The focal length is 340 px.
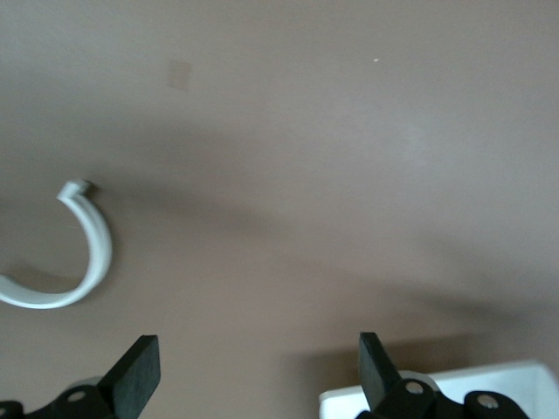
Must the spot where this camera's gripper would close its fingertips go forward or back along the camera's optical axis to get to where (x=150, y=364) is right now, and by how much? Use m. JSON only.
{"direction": "back", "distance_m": 0.023}

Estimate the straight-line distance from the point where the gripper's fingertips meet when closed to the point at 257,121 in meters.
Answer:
0.275

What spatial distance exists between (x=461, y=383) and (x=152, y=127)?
459 mm

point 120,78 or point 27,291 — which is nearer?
point 120,78

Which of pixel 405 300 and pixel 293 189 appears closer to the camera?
pixel 293 189

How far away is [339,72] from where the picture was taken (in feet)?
1.216

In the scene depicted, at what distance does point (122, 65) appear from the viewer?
1.194ft

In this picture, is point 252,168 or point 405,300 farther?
point 405,300

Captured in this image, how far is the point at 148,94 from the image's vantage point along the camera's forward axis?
0.373m

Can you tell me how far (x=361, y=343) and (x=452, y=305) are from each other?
0.367 m

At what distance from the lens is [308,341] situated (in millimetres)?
457

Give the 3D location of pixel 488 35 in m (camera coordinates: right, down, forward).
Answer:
(0.224, -0.193, 0.364)

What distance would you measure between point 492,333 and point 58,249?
0.578 metres

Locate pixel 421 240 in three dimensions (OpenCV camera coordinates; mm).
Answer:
(174, 34, 422)

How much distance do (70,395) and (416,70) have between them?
40.4 cm

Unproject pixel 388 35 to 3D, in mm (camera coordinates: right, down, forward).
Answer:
(114, -192, 362)

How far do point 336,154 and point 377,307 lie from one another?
20.9 cm

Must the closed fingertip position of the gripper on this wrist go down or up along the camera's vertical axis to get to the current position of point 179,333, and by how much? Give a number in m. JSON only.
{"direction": "down", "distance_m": 0.098}

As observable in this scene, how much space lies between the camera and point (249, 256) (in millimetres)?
424

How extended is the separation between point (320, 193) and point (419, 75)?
0.559 ft

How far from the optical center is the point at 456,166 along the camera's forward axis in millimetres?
399

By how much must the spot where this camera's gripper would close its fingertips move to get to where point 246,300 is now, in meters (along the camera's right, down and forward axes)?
(-0.036, 0.051, 0.276)

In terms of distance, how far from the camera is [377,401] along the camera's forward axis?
0.387ft

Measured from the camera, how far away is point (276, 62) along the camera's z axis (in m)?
0.367

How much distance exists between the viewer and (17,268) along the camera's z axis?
421 millimetres
